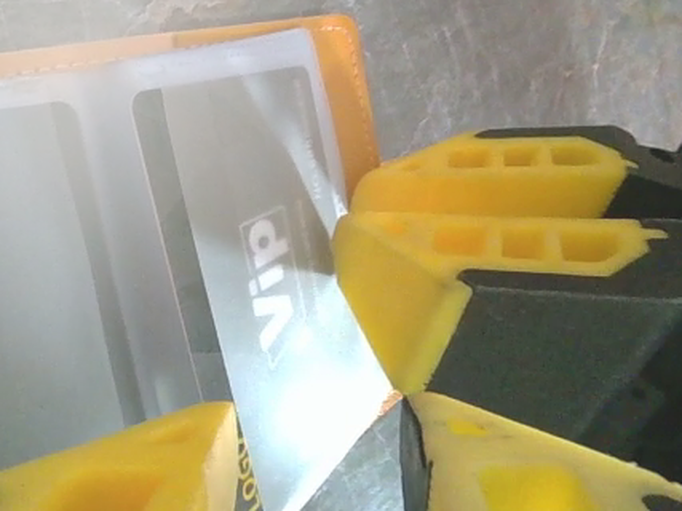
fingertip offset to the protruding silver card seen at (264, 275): Left: 1.1 centimeters / up: 0.2 centimeters / forward: 3.8 centimeters
